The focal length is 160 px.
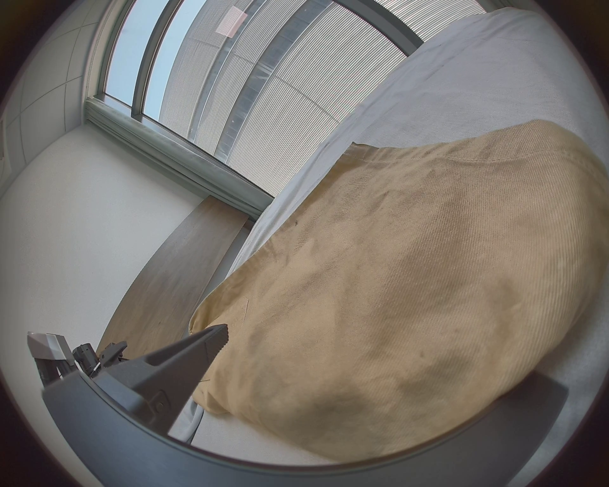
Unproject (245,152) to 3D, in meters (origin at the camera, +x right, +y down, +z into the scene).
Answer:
(-0.419, -0.661, 1.058)

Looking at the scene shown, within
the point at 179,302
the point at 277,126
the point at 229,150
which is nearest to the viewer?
the point at 179,302

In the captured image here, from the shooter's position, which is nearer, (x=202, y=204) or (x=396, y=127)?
(x=396, y=127)

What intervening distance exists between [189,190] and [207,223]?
0.416 m

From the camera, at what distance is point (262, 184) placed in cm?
121.5

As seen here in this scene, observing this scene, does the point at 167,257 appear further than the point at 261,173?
No

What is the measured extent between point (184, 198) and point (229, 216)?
1.386ft

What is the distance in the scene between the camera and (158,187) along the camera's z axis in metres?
1.028

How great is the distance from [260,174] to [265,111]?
17.90 inches

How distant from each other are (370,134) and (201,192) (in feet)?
4.522

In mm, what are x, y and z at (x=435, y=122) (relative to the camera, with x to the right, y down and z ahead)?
(116, -108, 99)

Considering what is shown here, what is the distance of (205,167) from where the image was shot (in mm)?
1032

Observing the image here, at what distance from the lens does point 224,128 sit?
0.948 metres

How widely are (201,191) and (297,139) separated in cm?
86.4

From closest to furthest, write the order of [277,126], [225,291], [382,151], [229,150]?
[382,151], [225,291], [277,126], [229,150]

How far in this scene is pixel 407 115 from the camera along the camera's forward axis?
0.148 meters

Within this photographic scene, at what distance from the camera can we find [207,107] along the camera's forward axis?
2.770 feet

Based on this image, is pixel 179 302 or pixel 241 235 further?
pixel 241 235

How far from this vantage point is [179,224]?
1011mm

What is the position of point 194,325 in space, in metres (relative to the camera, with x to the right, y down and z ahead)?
(-0.228, 0.169, 0.281)

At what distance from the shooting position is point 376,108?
0.921 feet

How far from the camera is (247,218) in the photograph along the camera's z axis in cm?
131.9

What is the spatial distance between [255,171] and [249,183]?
0.104m
